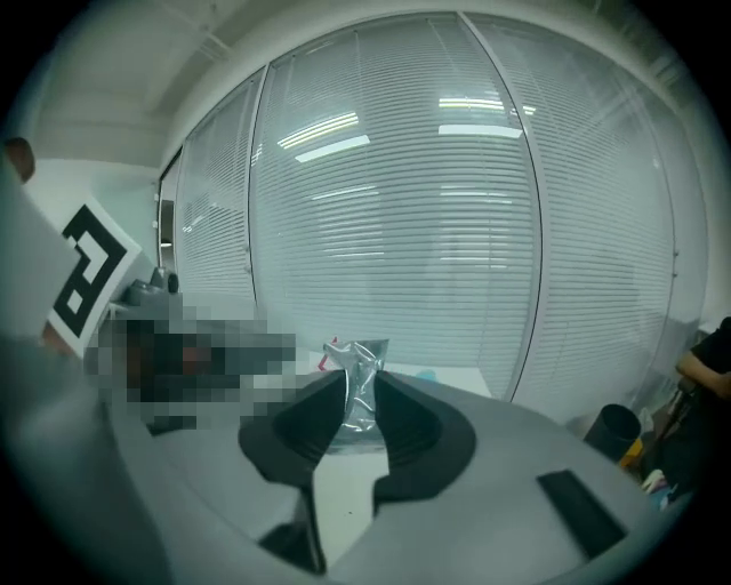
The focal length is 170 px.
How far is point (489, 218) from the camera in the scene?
0.41m

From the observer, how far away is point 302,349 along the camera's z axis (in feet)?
2.29

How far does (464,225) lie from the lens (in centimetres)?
44.1

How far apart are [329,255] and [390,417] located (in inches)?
21.75

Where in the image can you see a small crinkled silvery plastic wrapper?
[364,361]

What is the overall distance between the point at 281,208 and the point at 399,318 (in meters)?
0.61

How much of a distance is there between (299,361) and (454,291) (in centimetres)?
55.3

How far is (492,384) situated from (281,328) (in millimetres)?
879

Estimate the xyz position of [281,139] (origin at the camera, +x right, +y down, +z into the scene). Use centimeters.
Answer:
(-35.5, -63.7, 55.4)

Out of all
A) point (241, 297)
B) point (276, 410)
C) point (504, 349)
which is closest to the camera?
point (276, 410)

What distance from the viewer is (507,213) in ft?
1.29

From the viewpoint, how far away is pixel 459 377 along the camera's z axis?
43.2 cm

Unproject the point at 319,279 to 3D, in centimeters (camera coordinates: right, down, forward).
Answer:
(-16.5, -3.5, 61.2)

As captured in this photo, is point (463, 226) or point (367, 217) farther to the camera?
point (367, 217)

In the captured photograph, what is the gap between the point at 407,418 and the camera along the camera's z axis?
0.223 ft

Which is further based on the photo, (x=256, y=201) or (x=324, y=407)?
(x=256, y=201)

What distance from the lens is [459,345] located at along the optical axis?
506mm

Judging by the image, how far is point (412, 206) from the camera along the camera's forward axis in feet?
1.55
